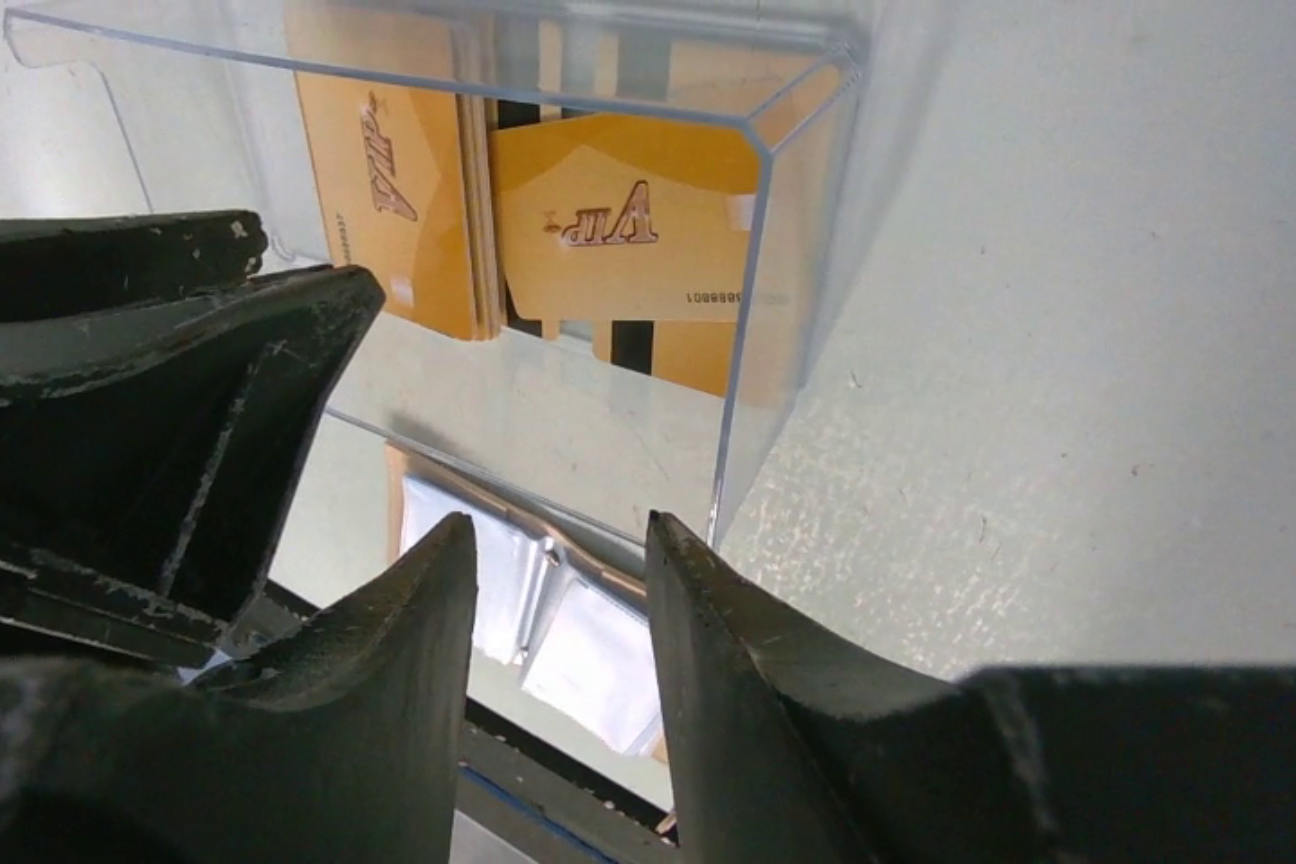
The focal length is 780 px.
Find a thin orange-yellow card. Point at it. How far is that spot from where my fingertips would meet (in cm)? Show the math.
Where the fingertips would meet: pixel (559, 524), depth ≈ 14.9 cm
Thin orange-yellow card: pixel (621, 189), depth ≈ 19.1 cm
Ahead = object depth − fingertip depth = 19.1 − 14.9 = 4.2 cm
Right of the fingertips ≈ 1.5 cm
Down from the fingertips ≈ -7.8 cm
Total distance = √(ahead² + right² + down²) = √(4.2² + 1.5² + (-7.8)²) = 9.0 cm
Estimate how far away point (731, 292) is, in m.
0.192
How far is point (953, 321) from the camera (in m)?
0.173
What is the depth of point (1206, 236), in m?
0.141
